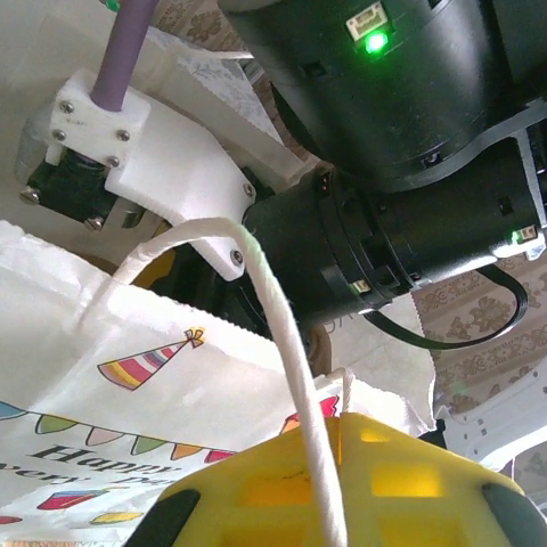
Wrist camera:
Is the white bag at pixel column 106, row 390 on the gripper's right or left side?
Left.
How far away does the white bag sit from the point where this was shot?
5.0 inches.
